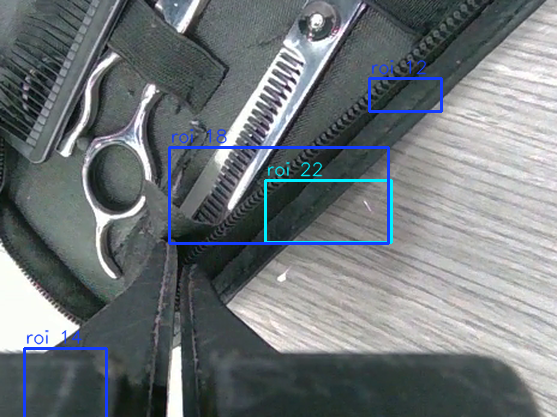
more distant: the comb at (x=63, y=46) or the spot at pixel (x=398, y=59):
The comb at (x=63, y=46)
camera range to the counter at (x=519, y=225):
5 inches
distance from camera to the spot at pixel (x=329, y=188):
5 inches
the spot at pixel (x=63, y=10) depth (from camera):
6 inches
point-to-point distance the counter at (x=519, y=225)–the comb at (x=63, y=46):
5 inches
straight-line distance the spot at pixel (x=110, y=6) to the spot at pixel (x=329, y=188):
3 inches
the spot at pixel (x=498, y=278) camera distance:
5 inches
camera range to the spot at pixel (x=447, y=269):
5 inches
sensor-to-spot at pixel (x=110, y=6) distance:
5 inches
